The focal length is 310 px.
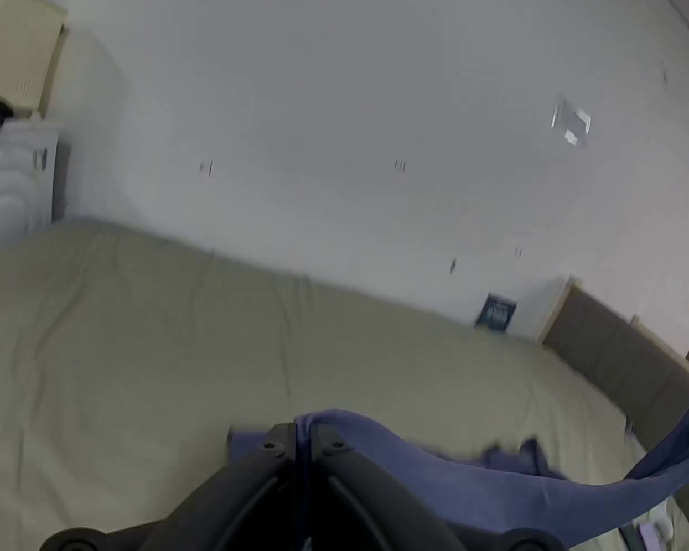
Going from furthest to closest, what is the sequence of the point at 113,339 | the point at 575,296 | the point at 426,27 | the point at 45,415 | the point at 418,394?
1. the point at 575,296
2. the point at 426,27
3. the point at 418,394
4. the point at 113,339
5. the point at 45,415

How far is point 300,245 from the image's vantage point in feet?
3.63

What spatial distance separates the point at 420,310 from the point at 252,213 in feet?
2.29

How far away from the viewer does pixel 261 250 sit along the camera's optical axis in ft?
3.59

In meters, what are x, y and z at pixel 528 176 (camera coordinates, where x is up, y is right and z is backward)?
(0.401, 0.752, -1.109)

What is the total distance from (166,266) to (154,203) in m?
0.40

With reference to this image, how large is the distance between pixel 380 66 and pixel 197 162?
719mm

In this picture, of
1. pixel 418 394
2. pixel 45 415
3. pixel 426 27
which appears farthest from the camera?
pixel 426 27

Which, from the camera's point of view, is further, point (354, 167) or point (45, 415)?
point (354, 167)

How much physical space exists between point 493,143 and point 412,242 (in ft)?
1.65

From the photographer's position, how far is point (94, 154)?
0.89 meters

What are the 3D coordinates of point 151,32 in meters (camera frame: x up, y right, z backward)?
(0.916, -0.661, -0.776)

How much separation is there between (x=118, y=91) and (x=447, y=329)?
4.870 feet

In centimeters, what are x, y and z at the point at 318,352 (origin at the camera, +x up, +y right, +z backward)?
(-16.0, -5.2, -63.7)

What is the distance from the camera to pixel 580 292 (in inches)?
44.85

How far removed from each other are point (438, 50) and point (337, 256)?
0.86 metres

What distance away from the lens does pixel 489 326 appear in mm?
1311

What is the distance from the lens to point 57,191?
909 mm

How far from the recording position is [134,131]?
0.90 m

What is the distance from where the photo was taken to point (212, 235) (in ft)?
3.46

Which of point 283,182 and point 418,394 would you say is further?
point 283,182

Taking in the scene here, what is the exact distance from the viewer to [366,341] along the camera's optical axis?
2.507 feet

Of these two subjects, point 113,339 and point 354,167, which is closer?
point 113,339
